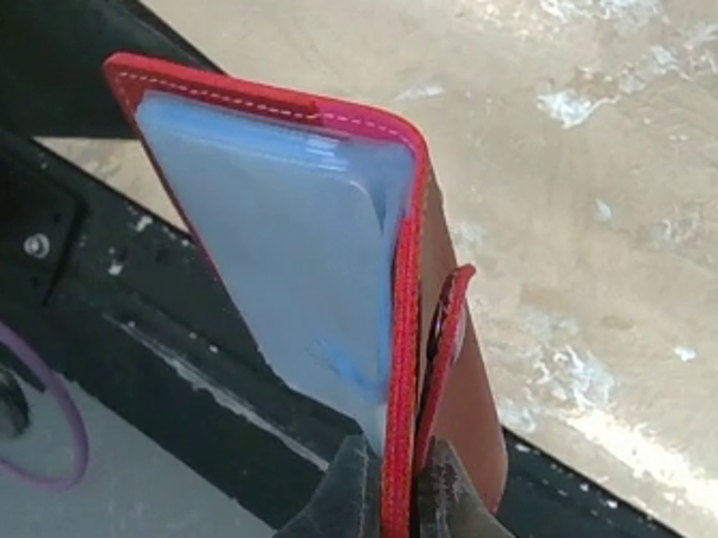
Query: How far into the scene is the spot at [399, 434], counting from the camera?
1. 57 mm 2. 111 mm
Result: 2. 111 mm
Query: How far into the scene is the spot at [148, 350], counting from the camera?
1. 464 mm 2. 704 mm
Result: 1. 464 mm
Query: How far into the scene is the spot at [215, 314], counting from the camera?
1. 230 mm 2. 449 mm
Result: 2. 449 mm
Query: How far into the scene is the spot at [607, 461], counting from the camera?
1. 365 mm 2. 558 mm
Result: 1. 365 mm
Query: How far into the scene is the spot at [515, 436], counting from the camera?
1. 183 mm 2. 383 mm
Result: 2. 383 mm
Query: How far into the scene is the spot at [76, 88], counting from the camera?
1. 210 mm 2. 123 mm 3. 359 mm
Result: 1. 210 mm
